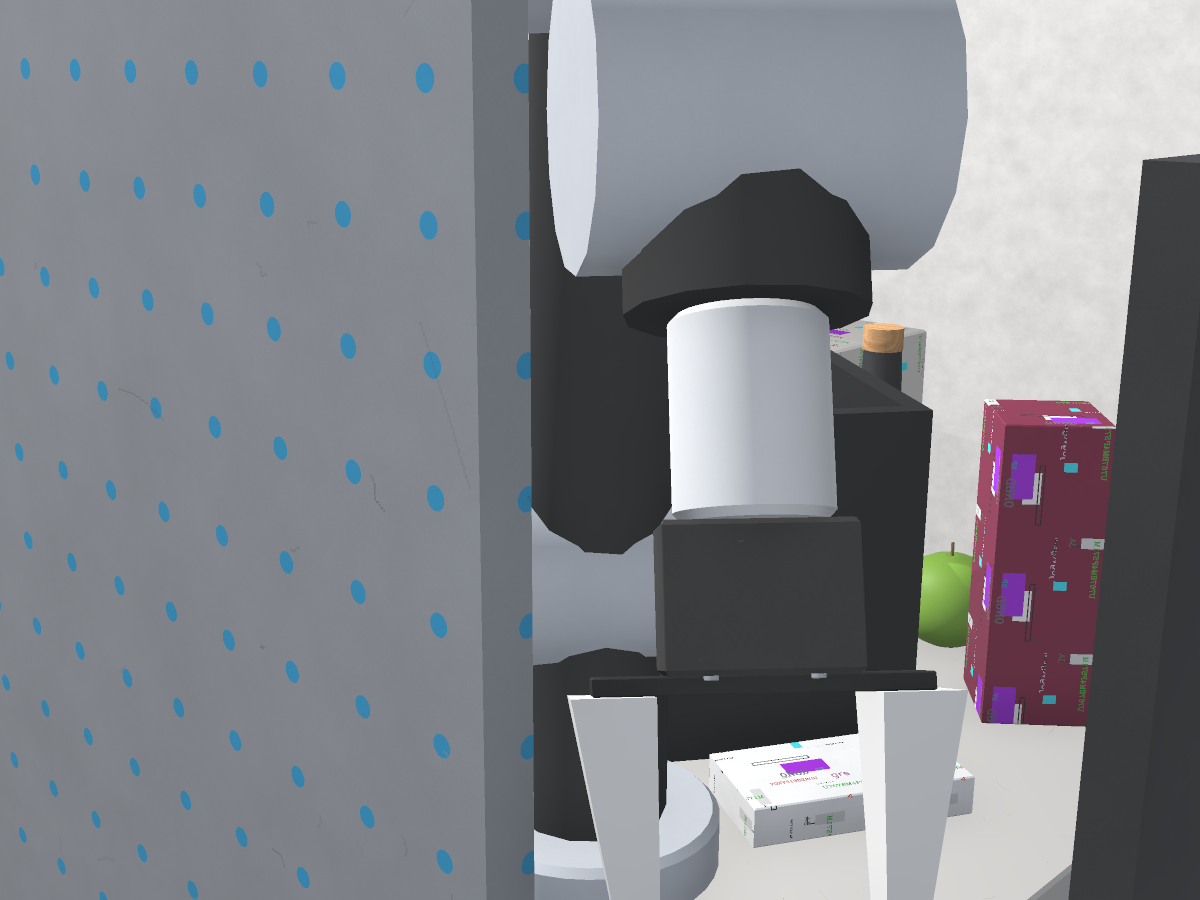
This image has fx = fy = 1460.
Operator: Which is at a greater distance from the camera, the box seen at 1037,560 or pixel 546,361?
Robot: box seen at 1037,560
Operator: Of pixel 788,317 and pixel 1011,48, which one is farther from the camera?
Robot: pixel 1011,48
Operator: Camera distance of pixel 785,218 (cm)? Number only.
Robot: 44.8
Operator: 30 centimeters: is pixel 825,593 farther than that from the camera? Write 1 for yes and 0 for no.
Robot: 1
Operator: Quick one: depth of pixel 879,543 (cm)? Number only.
Robot: 89.9
Operator: From where this photo was taken, how far away is pixel 547,168 (cm)? Number only.
Robot: 60.9
